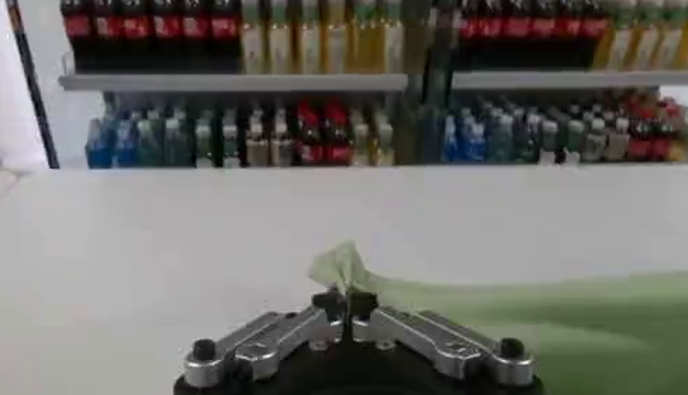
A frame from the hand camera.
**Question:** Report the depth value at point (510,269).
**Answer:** Approx. 15.8in

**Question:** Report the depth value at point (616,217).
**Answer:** Approx. 19.2in

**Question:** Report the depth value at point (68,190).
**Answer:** Approx. 18.9in

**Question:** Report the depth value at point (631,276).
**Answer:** Approx. 15.8in

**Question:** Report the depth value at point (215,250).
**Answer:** Approx. 15.8in

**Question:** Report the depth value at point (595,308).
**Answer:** Approx. 13.8in

